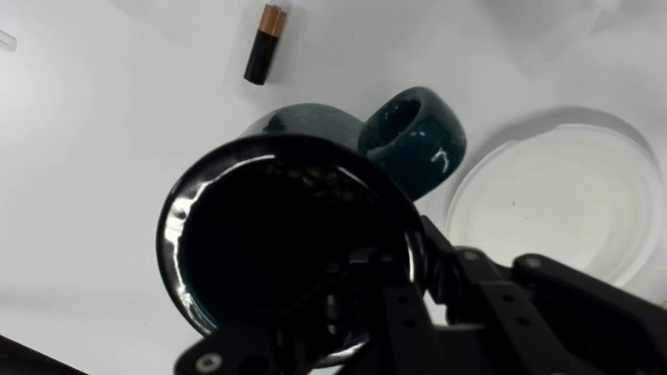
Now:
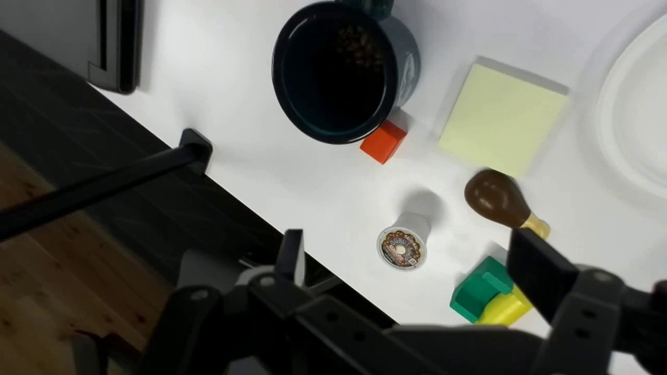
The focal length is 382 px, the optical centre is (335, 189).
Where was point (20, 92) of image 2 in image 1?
out of view
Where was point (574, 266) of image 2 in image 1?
on the gripper
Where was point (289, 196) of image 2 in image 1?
[106, 338]
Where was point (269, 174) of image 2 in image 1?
[71, 315]
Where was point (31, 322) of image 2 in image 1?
out of view
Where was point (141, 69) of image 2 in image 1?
out of view
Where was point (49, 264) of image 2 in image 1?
out of view
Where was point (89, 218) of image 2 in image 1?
out of view
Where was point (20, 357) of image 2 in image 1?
out of view
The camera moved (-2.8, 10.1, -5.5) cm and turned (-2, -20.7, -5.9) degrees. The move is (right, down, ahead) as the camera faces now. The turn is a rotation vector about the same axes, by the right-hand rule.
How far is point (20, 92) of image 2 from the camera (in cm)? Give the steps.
In image 1: out of view, so can't triangulate
Estimated depth ≈ 184.4 cm
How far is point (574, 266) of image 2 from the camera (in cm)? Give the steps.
In image 1: it moves with the camera, so can't triangulate
Estimated depth ≈ 12.6 cm
